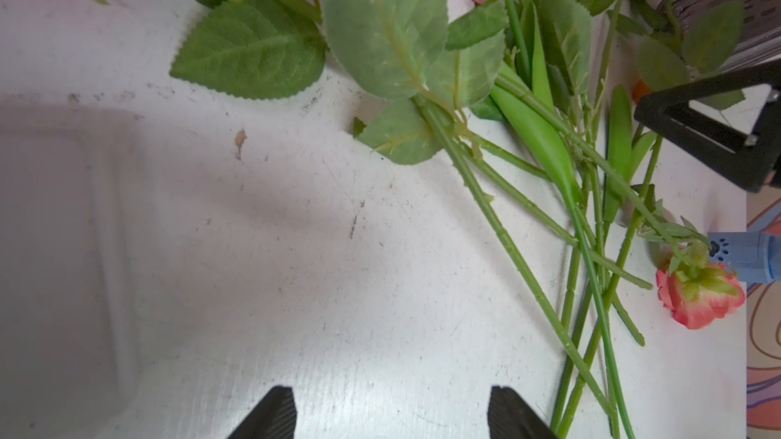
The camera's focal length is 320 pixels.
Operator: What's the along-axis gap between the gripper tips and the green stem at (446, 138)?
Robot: 3.1 in along the approach axis.
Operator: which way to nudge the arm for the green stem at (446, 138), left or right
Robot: The answer is right.
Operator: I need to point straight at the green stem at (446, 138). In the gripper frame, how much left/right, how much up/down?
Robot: Go 1.0 in right and 2.2 in up.
